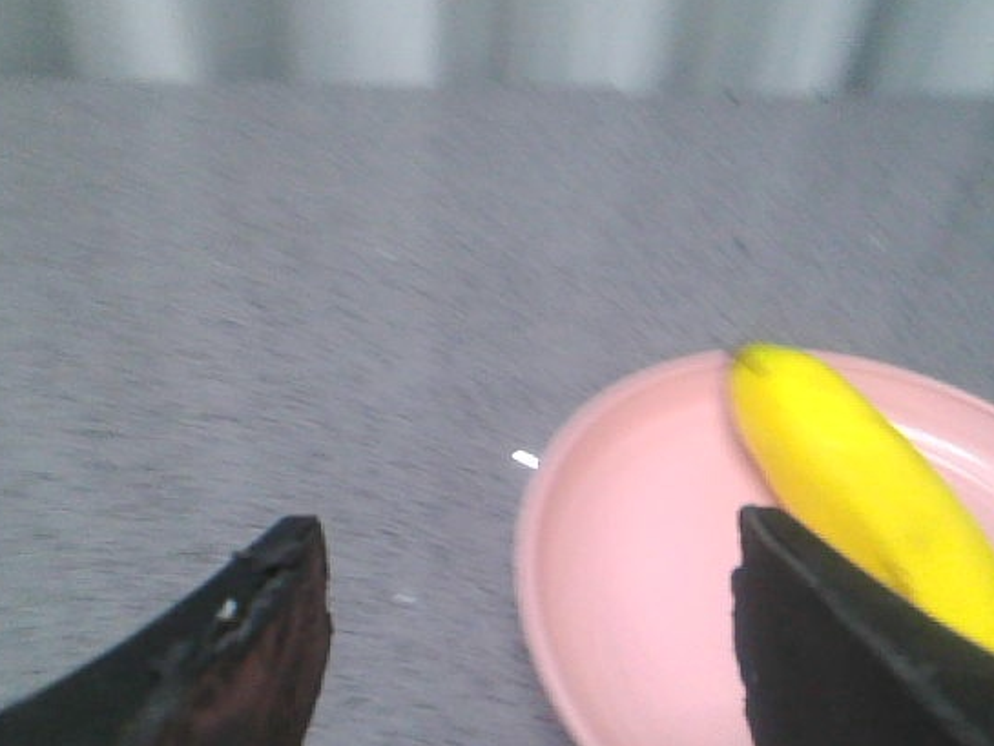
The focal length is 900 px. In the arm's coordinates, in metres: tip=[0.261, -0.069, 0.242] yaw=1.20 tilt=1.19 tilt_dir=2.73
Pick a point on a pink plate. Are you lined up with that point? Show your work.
Pink plate: pixel (628, 548)
Where the gripper would land if lowered vertically: below the image
Error right in the image ≈ 0.051 m
Error up in the image ≈ 0.111 m
Image right, in the arm's axes = (cos(yaw), sin(yaw)) = (cos(1.20), sin(1.20)) = (0.362, 0.932)
Image up, in the arm's axes = (-sin(yaw), cos(yaw)) = (-0.932, 0.362)
Move = error right × image right + error up × image up = 0.051 × (0.362, 0.932) + 0.111 × (-0.932, 0.362) = (-0.085, 0.088) m
Goal = tip + move = (0.261, -0.069) + (-0.085, 0.088) = (0.176, 0.019) m
Length of the move = √((-0.085)² + 0.088²) = 0.122 m
Lined up (within 0.02 m)? 0.122 ≥ 0.02, so no
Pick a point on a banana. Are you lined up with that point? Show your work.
Banana: pixel (839, 466)
Where the gripper would land if lowered vertically: below the image
Error right in the image ≈ 0.108 m
Error up in the image ≈ 0.117 m
Image right, in the arm's axes = (cos(yaw), sin(yaw)) = (cos(1.20), sin(1.20)) = (0.362, 0.932)
Image up, in the arm's axes = (-sin(yaw), cos(yaw)) = (-0.932, 0.362)
Move = error right × image right + error up × image up = 0.108 × (0.362, 0.932) + 0.117 × (-0.932, 0.362) = (-0.070, 0.143) m
Goal = tip + move = (0.261, -0.069) + (-0.070, 0.143) = (0.191, 0.074) m
Length of the move = √((-0.070)² + 0.143²) = 0.159 m
Lined up (within 0.02 m)? 0.159 ≥ 0.02, so no
